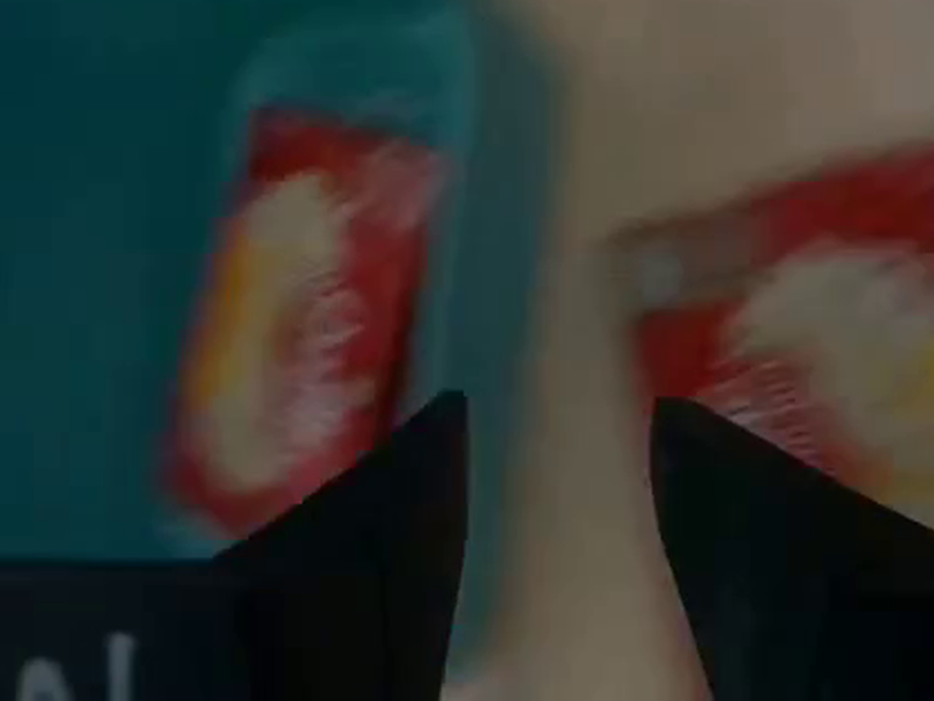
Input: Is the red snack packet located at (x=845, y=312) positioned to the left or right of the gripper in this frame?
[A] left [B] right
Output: [B]
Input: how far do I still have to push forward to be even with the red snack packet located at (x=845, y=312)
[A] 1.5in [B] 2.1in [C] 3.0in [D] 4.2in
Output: [C]
